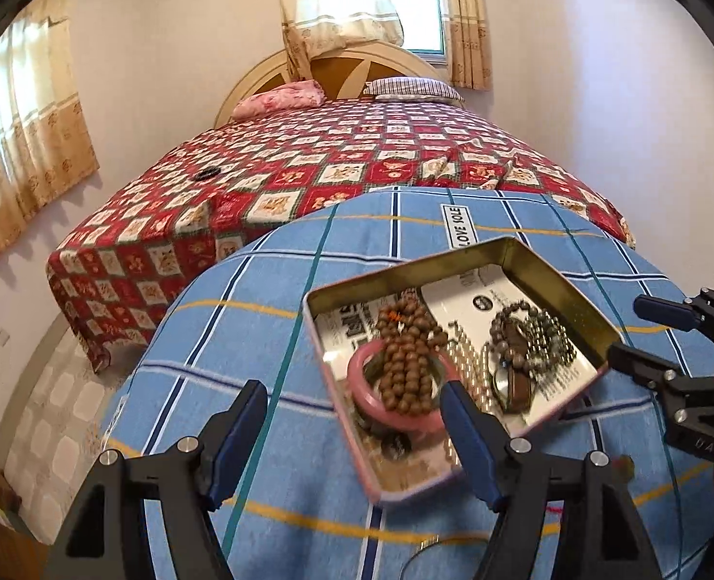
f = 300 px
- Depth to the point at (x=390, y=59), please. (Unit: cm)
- About 167.2 centimeters from the camera.
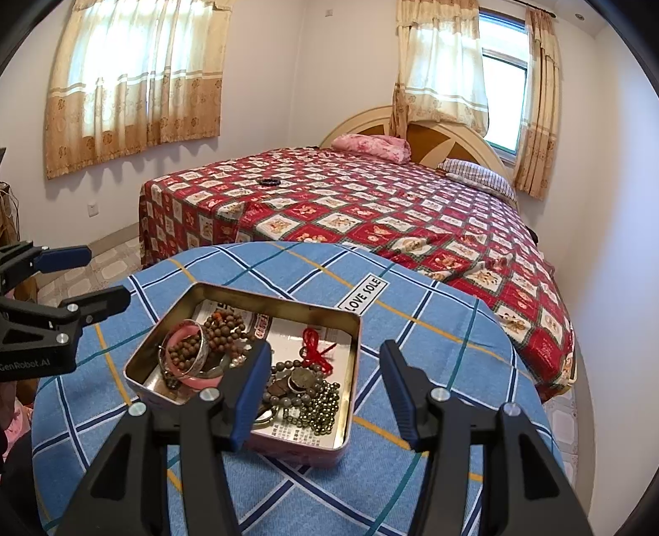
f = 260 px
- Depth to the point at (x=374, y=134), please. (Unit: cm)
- About 214.6 centimeters from the camera.
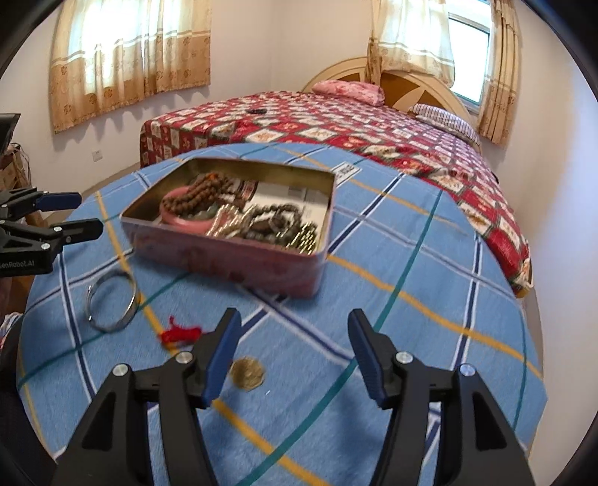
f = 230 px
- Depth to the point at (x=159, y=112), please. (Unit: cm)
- About 149.0 centimeters from the camera.
